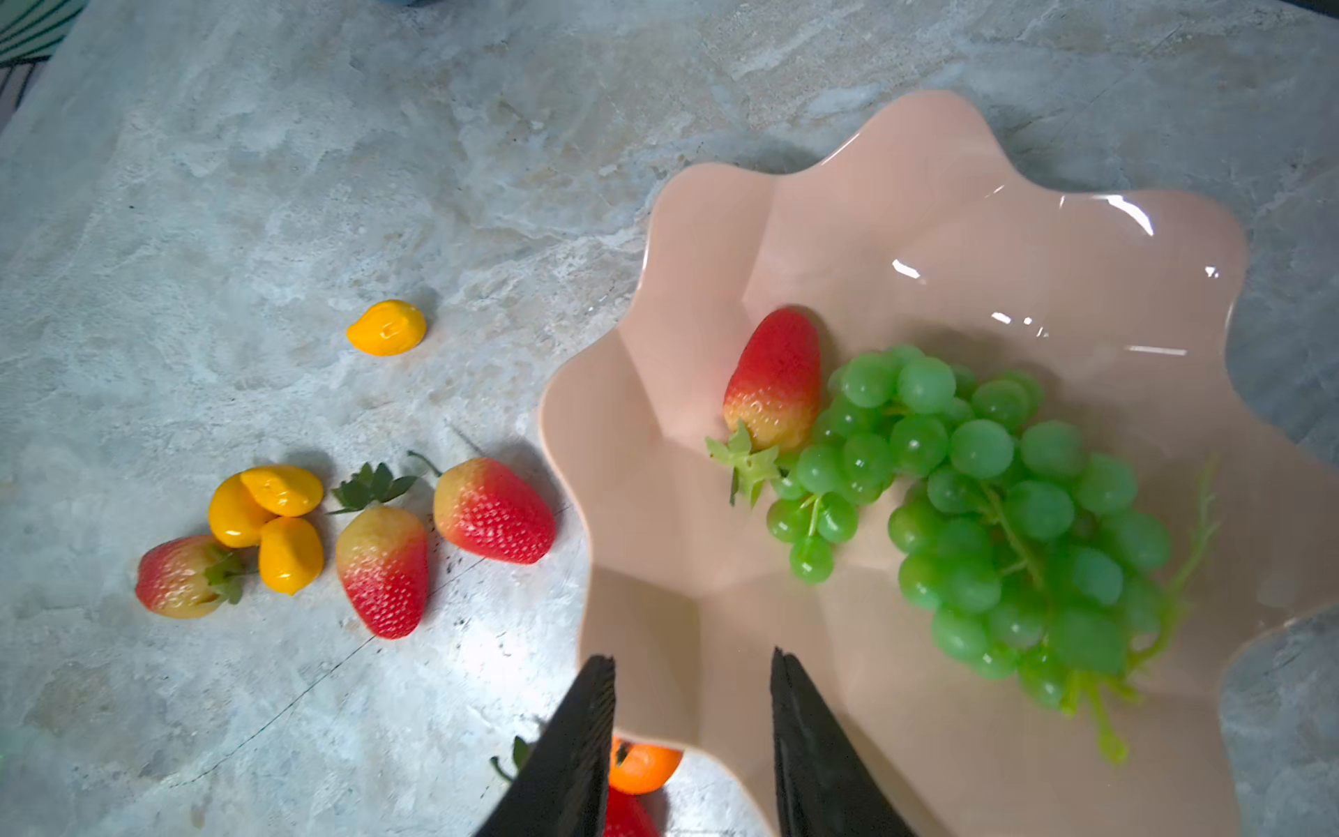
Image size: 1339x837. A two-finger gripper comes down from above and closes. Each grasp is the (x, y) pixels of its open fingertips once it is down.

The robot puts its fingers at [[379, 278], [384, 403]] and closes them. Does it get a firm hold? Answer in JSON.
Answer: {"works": true}

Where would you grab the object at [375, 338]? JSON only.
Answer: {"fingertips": [[394, 276], [407, 395]]}

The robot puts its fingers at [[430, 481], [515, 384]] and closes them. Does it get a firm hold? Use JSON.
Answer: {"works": false, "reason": "misses"}

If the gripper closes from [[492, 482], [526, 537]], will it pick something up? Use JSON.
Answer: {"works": false, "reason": "too_narrow"}

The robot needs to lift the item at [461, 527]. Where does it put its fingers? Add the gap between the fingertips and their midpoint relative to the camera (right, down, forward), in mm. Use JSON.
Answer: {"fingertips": [[472, 570], [535, 454]], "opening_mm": 62, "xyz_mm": [-93, 47, 237]}

